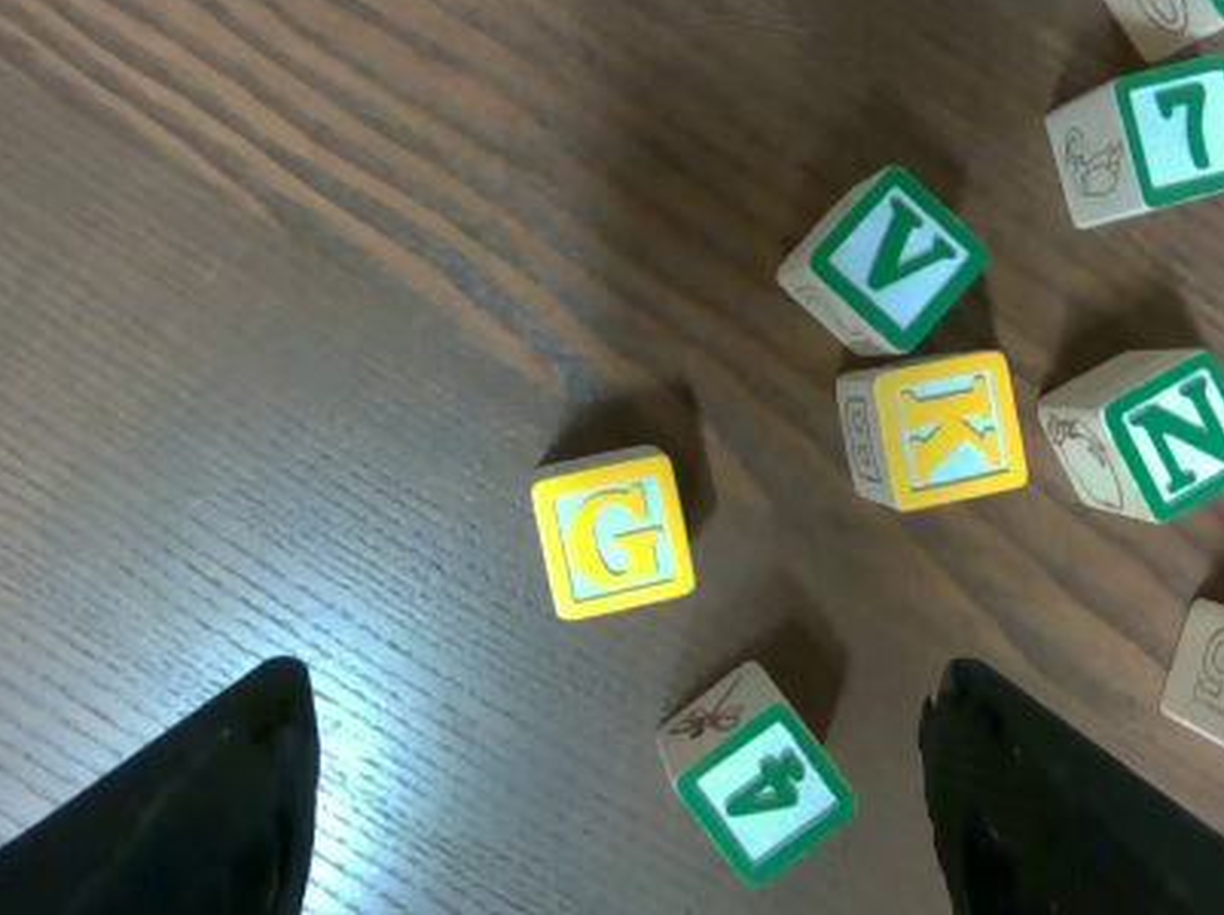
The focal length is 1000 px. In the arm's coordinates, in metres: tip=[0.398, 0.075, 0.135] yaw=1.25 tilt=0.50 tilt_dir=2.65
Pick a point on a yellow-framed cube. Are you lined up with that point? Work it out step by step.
Yellow-framed cube: at (602, 498)
Going straight down, the gripper lands at: (560, 548)
Gap right in the image ≈ 0.009 m
Gap up in the image ≈ 0.010 m
Image right, in the arm's axes = (cos(yaw), sin(yaw)) = (cos(1.25), sin(1.25)) = (0.315, 0.949)
Image up, in the arm's axes = (-sin(yaw), cos(yaw)) = (-0.949, 0.315)
Move = gap right * image right + gap up * image up = 0.009 * (0.315, 0.949) + 0.010 * (-0.949, 0.315) = (-0.007, 0.012) m
Goal = tip + move = (0.398, 0.075) + (-0.007, 0.012) = (0.391, 0.087) m
Length of the move = sqrt((-0.007)^2 + 0.012^2) = 0.014 m
Lined up (within 0.02 m)? 0.014 < 0.02, so yes
